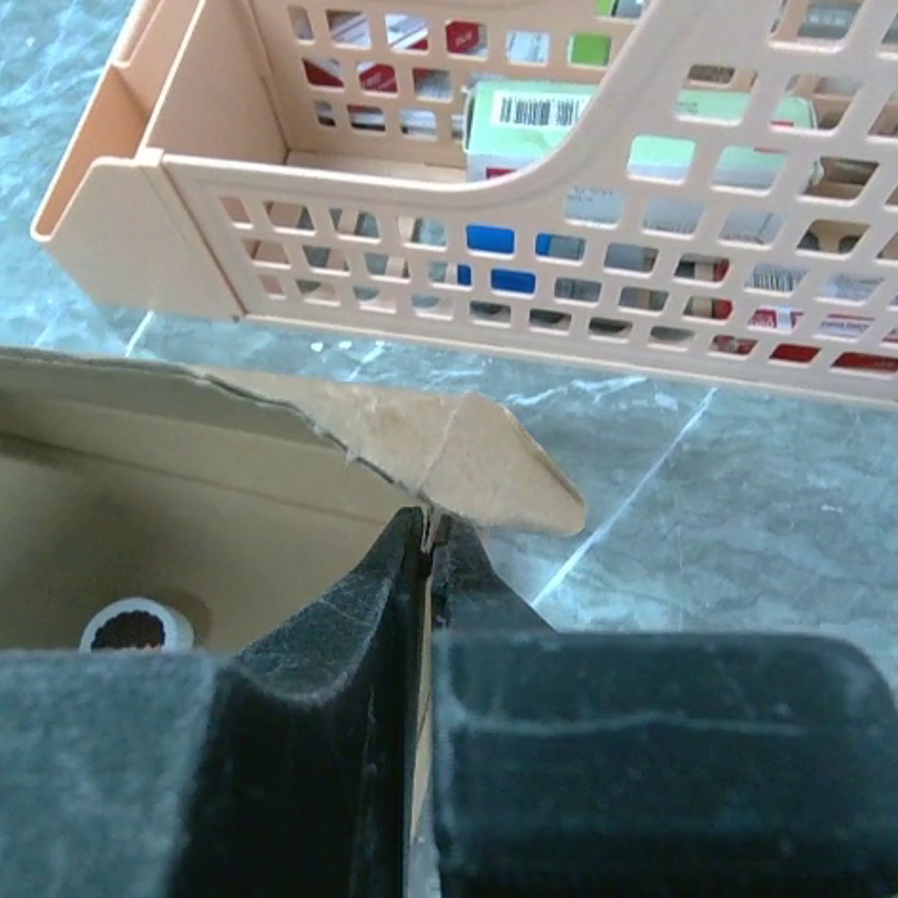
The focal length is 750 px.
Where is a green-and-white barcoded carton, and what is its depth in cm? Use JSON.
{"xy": [521, 120], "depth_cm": 24.6}
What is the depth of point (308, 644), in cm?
8.5
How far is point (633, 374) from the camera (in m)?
0.275
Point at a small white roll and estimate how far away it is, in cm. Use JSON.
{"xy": [126, 623], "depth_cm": 23.5}
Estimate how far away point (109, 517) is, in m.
0.260
